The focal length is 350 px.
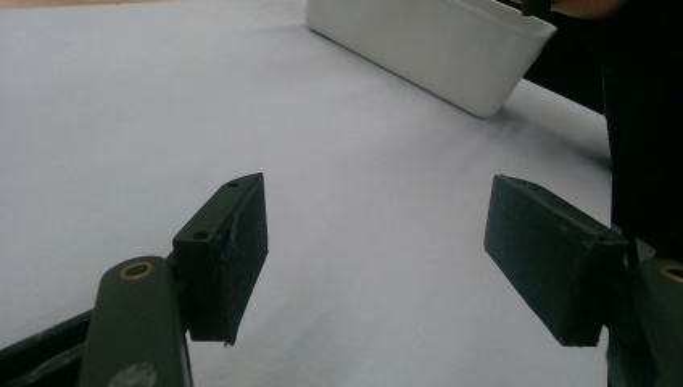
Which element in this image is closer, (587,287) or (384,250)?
(587,287)

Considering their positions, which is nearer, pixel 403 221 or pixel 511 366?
pixel 511 366

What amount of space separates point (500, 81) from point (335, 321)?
0.968ft

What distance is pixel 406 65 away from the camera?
0.389 metres

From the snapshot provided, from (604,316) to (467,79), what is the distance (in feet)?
1.077

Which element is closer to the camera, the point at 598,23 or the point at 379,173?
the point at 379,173

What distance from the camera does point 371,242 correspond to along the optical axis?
207mm

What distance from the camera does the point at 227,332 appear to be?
2.87 inches

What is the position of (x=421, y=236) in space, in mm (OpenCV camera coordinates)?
(51, 27, 222)

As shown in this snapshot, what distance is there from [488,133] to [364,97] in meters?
0.132

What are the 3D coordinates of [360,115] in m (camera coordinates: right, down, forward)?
(0.017, -0.071, 0.315)

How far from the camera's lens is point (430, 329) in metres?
0.175

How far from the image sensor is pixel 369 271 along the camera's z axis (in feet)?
0.627

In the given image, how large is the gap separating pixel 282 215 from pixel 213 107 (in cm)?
11.8

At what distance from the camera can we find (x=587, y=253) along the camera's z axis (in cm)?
6.9

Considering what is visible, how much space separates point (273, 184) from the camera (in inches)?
8.72

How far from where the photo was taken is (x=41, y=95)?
226 mm
